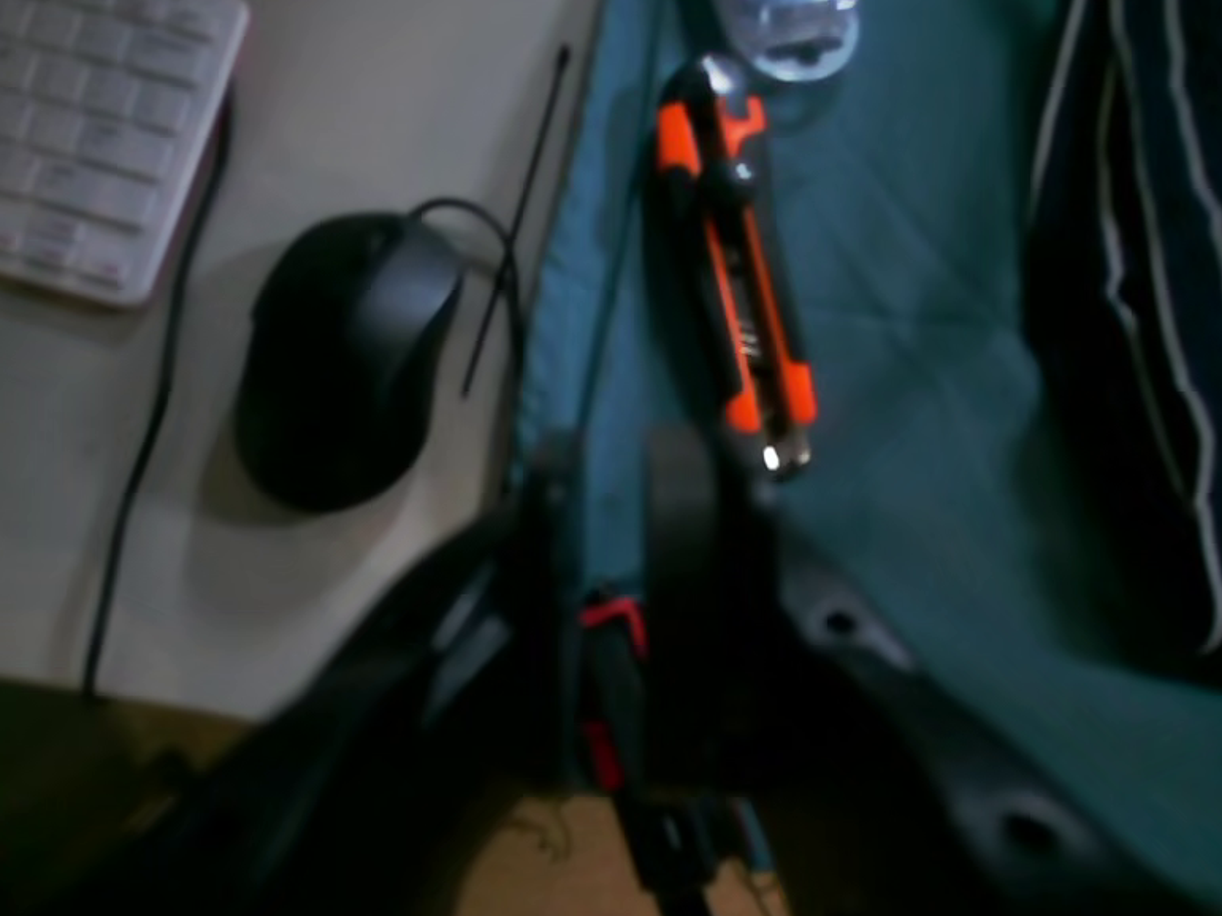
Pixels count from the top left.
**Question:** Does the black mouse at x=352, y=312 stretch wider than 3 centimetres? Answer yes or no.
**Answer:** yes

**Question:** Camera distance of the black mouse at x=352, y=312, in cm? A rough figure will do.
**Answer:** 27 centimetres from the camera.

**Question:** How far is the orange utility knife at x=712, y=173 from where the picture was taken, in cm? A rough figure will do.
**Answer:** Maybe 30 centimetres.

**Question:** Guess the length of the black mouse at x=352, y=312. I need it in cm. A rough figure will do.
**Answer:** Somewhere around 10 centimetres.

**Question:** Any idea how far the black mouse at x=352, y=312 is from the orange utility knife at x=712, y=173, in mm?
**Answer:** I'd say 132 millimetres.

